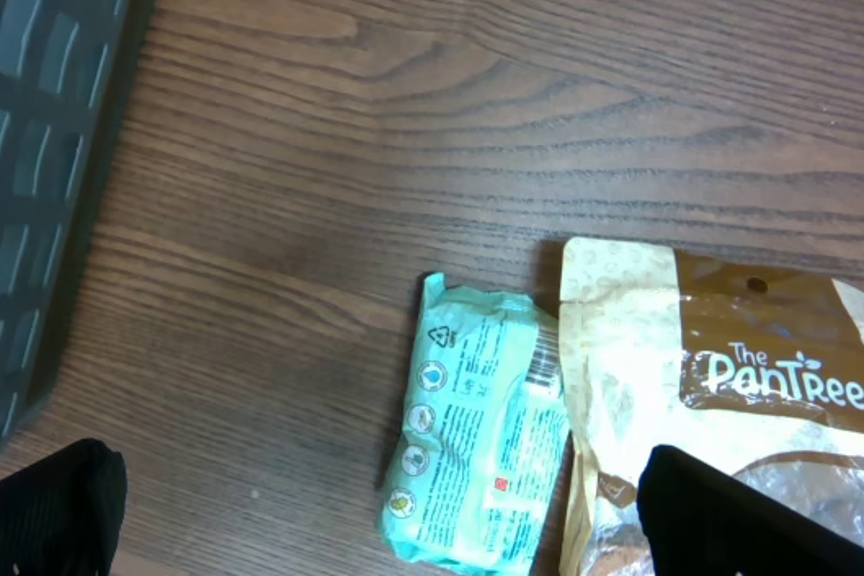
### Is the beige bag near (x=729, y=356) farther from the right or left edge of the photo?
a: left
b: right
a: left

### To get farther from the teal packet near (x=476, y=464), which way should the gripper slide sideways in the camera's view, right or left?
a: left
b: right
a: left

